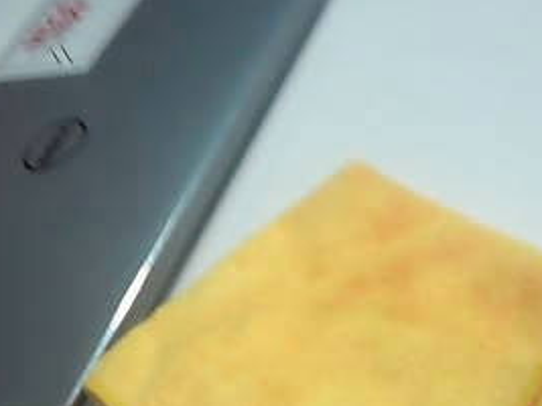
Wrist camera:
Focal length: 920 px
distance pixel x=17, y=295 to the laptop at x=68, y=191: 0.067 m
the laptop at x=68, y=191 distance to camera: 0.475 m
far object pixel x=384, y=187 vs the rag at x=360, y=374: pixel x=384, y=187
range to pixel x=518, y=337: 0.300 m
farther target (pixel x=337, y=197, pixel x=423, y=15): pixel x=423, y=15
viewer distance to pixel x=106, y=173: 0.471 m
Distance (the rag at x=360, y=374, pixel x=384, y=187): 0.089 m
